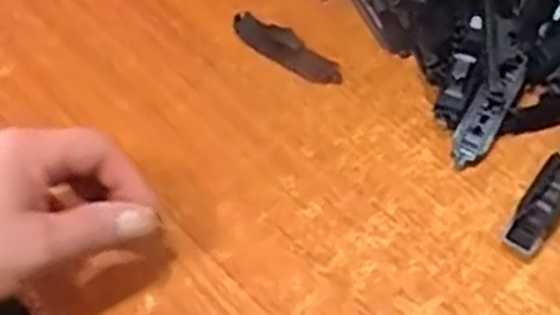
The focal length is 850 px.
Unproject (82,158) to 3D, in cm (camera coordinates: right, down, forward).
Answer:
(-9.6, 0.0, 41.3)

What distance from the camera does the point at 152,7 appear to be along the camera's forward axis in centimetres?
57.6

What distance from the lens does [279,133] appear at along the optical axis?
1.683 feet

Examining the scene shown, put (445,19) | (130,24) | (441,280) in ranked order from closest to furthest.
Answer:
(441,280) < (445,19) < (130,24)

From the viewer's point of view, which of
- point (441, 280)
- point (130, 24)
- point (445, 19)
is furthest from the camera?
point (130, 24)

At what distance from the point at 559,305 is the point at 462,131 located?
4.31 inches

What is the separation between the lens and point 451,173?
49.2 cm

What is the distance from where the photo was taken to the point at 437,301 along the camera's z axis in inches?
17.85

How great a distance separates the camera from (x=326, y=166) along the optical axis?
50.4 centimetres

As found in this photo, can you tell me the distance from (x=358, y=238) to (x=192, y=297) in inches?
3.77

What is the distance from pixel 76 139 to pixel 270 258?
5.04 inches

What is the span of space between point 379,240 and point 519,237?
0.07m

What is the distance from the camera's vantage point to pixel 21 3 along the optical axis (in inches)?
23.11

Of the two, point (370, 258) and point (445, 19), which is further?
point (445, 19)

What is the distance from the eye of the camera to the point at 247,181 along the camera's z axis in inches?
19.61

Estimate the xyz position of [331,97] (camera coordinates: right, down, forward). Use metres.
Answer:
(0.032, -0.038, 0.527)

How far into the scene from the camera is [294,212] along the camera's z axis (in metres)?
0.49

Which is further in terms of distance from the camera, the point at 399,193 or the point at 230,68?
the point at 230,68

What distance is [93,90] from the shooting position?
0.55 meters

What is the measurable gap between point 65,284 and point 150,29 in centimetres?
18.6

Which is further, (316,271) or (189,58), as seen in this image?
(189,58)

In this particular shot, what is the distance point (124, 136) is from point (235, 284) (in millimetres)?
131

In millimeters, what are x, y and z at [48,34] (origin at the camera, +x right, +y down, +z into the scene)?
(-153, -82, 558)
